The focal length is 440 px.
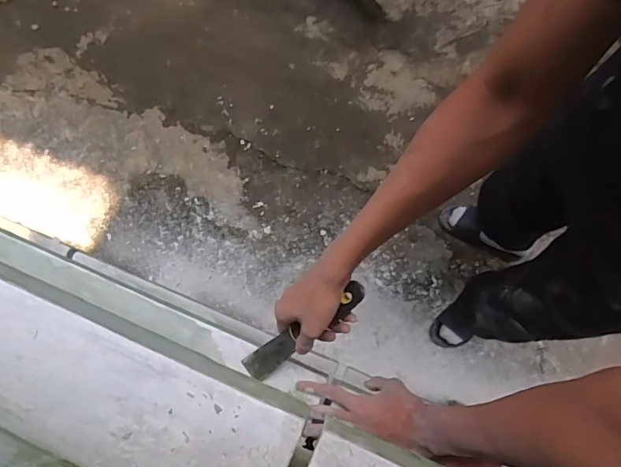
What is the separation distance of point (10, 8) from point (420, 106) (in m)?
1.527

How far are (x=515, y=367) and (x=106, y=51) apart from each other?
179.4cm

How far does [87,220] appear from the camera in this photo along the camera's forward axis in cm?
151.3

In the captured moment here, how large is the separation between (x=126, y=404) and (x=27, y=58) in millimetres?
1771

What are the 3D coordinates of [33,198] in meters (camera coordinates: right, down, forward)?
(-0.948, -0.120, 1.516)

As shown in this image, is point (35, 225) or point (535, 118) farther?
point (35, 225)

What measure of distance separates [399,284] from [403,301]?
56 millimetres

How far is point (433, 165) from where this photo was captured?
0.417 meters

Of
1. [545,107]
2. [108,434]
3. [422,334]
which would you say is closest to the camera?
[108,434]

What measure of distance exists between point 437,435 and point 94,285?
49.8cm

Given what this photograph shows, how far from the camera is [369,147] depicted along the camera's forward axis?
153.2 cm

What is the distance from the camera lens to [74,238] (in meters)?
1.496

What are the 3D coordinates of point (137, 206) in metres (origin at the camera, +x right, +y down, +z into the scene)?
(-0.592, -0.093, 1.517)

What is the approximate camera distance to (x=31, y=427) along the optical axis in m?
0.327

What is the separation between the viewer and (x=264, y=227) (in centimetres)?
149.4

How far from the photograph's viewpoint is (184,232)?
4.913 ft

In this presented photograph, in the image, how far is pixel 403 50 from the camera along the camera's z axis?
1570 millimetres

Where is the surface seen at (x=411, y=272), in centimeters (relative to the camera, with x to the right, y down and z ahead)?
(32.5, 12.5, 142.2)

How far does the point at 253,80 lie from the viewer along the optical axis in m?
1.631

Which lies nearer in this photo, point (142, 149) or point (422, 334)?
point (422, 334)

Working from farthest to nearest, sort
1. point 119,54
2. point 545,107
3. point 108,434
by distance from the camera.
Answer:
point 119,54, point 545,107, point 108,434

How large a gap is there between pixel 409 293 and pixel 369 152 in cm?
49.8

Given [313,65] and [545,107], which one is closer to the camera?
[545,107]
